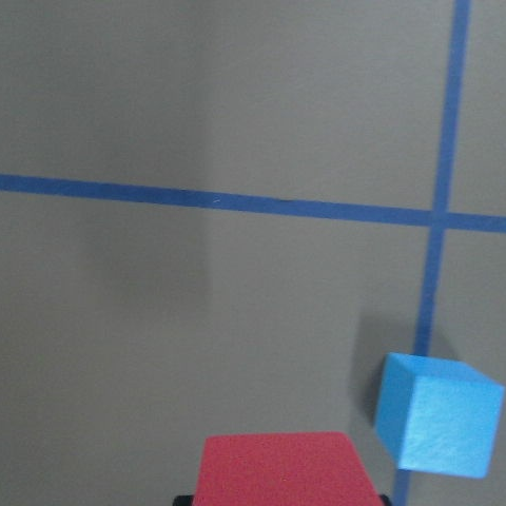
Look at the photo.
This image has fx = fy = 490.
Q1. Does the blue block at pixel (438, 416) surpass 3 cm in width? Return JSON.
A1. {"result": true}

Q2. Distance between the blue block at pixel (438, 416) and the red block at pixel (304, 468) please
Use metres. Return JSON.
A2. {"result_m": 0.143}

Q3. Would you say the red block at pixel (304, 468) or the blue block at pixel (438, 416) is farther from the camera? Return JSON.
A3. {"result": "blue block"}

